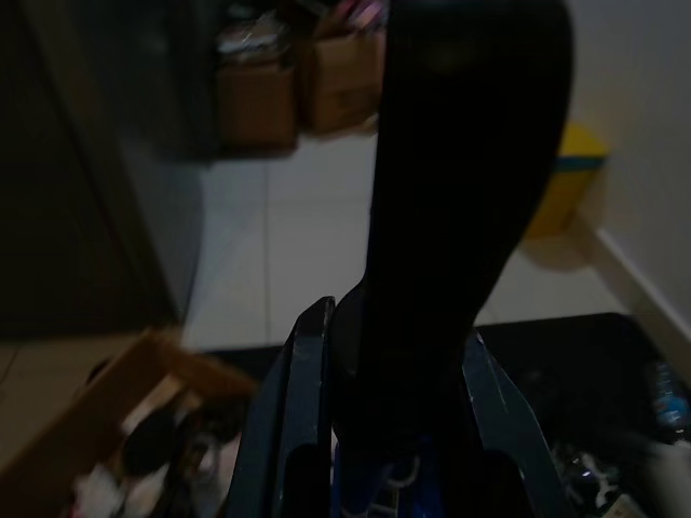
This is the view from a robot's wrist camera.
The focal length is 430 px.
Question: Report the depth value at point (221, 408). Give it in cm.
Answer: ~65.0 centimetres

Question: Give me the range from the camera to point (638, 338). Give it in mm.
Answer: ~882 millimetres

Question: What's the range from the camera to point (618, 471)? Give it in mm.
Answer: ~671 millimetres

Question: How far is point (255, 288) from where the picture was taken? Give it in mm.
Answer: ~926 millimetres

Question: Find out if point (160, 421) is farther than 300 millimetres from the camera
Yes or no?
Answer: Yes

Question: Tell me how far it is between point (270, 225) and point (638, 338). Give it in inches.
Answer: ~33.8 inches

